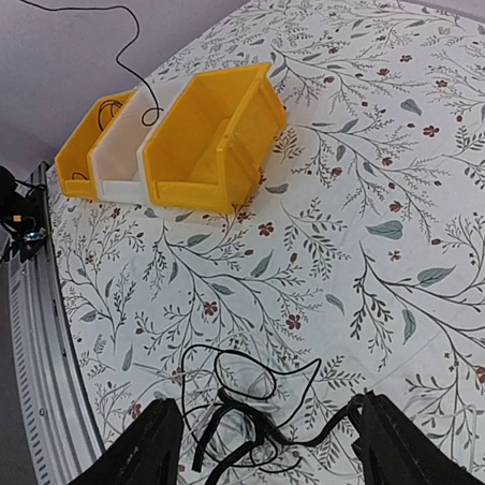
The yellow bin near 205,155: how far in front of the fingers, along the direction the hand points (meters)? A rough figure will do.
I'd say 0.41 m.
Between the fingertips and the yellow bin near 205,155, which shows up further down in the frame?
The fingertips are further down in the frame.
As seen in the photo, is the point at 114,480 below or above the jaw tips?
In the photo, the point at 114,480 is below the jaw tips.
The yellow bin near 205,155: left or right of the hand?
Left, no doubt.
